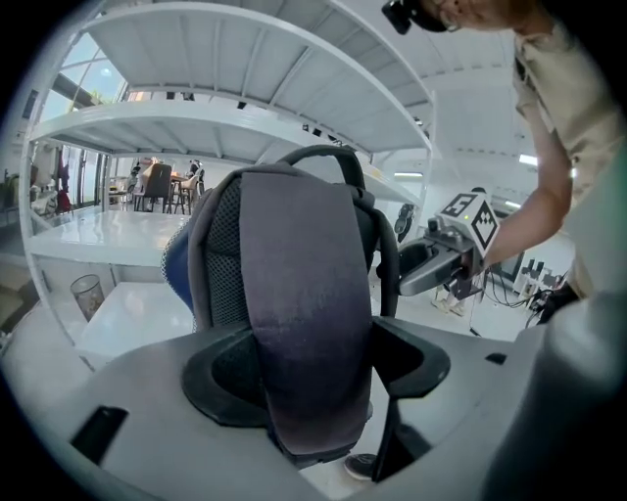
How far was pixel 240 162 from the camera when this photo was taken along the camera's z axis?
0.753m

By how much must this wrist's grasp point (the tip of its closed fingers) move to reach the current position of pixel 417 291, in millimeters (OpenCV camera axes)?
(114, -1, 45)

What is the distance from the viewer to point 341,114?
75.9cm

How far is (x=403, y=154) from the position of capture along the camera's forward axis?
3.557 meters

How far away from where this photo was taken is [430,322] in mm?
1241

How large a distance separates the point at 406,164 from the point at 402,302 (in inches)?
172.34

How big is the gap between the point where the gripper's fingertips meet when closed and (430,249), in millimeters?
201

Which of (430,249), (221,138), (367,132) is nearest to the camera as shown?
(430,249)

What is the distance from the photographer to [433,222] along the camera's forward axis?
206mm

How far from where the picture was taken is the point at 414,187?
422.2 cm

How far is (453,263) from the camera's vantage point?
15.9cm

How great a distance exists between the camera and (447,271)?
158mm

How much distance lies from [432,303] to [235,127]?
8.087 feet

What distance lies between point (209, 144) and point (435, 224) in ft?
2.734

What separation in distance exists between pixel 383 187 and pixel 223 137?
28.89 inches

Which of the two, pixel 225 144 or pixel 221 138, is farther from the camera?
pixel 225 144

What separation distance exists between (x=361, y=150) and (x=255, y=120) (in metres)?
1.210

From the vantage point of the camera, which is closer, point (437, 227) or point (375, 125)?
point (437, 227)

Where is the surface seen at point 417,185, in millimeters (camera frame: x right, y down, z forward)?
(3351, -2084, 4145)

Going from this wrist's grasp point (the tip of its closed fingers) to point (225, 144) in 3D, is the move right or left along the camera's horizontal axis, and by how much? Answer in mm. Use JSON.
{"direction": "left", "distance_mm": 399}

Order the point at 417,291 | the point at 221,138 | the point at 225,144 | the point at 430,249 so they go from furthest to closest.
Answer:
1. the point at 225,144
2. the point at 221,138
3. the point at 430,249
4. the point at 417,291

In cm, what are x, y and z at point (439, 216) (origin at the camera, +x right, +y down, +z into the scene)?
(20.2, -5.2, 20.1)

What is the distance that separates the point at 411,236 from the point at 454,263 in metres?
0.969

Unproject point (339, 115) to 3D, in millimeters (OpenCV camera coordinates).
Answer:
(147, -869, 773)

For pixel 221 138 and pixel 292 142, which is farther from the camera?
pixel 221 138

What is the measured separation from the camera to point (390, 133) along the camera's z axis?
0.808 m
